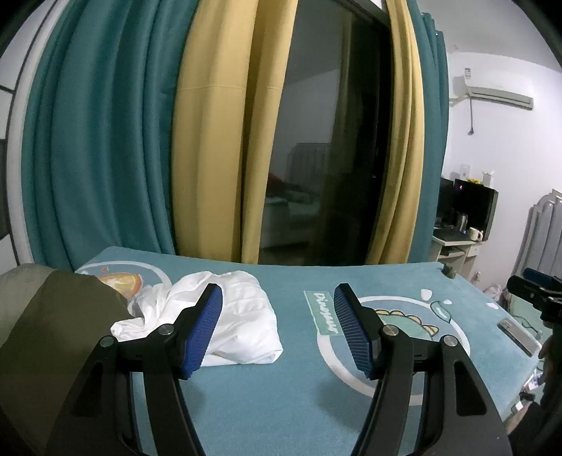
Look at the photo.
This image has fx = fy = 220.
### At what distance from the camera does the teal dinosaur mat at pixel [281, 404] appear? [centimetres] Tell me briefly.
Approximately 21.2 cm.

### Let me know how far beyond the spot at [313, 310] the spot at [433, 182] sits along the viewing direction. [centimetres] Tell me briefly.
It's 58.6 cm farther away.

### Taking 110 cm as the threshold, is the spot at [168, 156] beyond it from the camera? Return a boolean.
False

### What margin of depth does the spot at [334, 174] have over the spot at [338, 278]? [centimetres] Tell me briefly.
That's about 68.9 cm.

